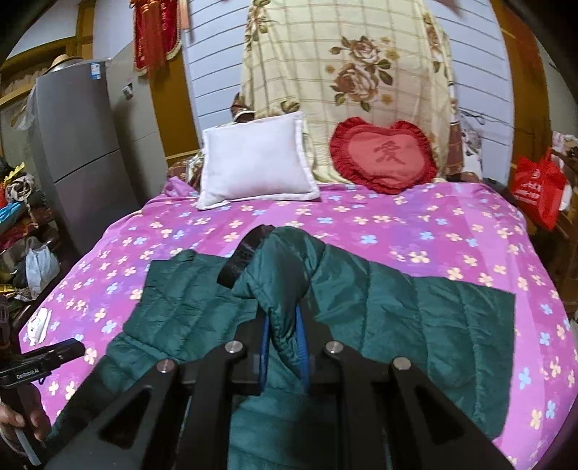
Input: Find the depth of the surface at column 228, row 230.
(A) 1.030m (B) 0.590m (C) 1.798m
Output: B
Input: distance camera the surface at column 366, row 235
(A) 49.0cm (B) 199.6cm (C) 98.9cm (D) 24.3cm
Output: A
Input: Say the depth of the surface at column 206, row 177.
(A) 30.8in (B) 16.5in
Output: A
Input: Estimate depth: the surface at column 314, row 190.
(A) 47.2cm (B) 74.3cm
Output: B
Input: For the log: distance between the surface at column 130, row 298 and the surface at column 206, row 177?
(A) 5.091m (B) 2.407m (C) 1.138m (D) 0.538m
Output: D
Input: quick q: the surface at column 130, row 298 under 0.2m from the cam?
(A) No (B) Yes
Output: A
